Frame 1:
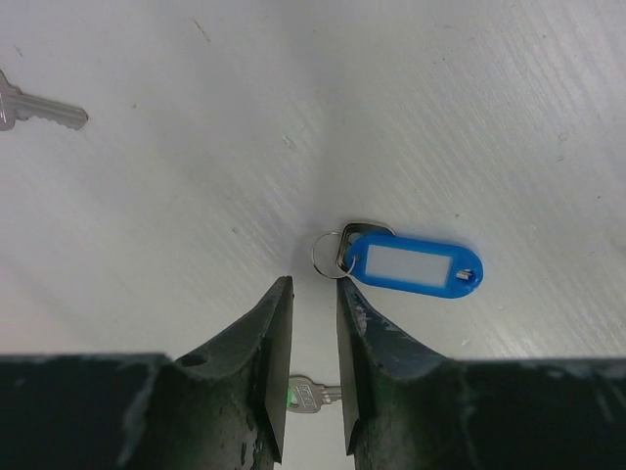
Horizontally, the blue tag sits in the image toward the right.
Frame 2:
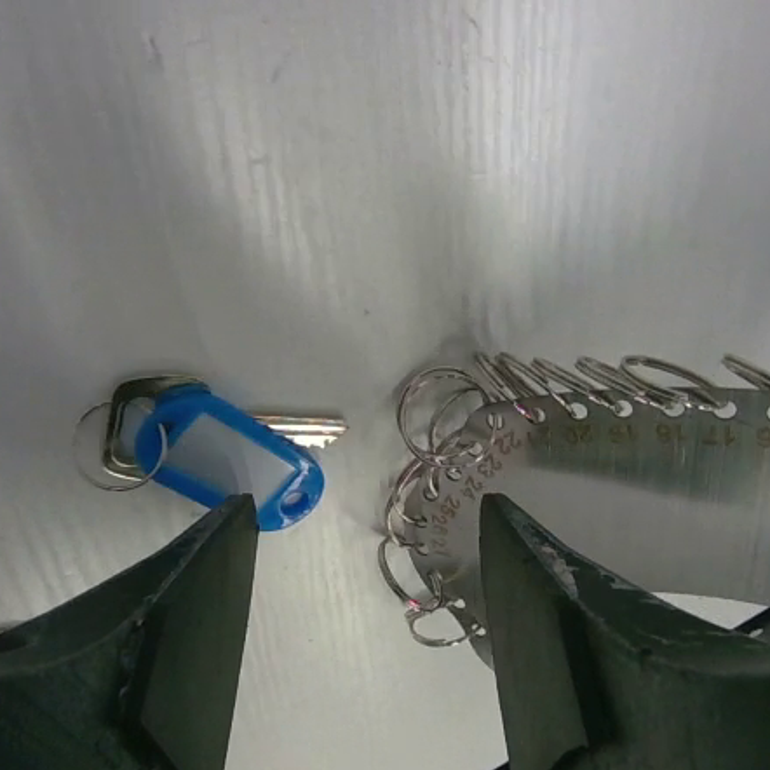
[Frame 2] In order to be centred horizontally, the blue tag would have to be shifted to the right.
